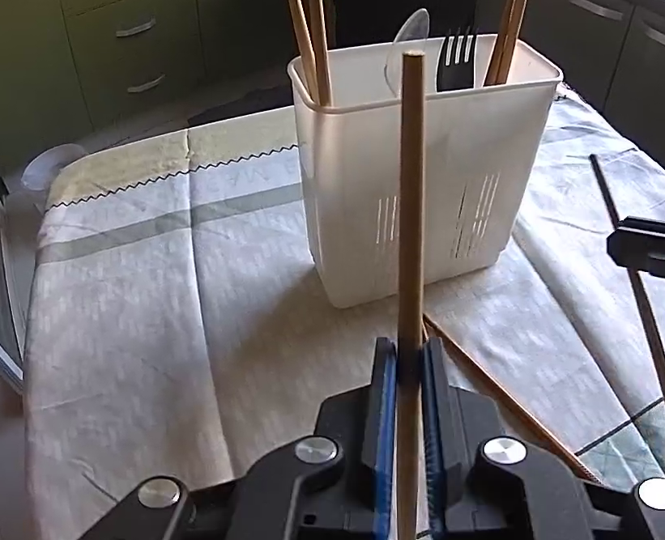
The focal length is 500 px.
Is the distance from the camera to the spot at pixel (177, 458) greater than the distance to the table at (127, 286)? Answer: no
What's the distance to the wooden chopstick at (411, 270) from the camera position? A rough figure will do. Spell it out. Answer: five inches
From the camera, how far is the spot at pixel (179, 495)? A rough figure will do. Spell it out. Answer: three inches
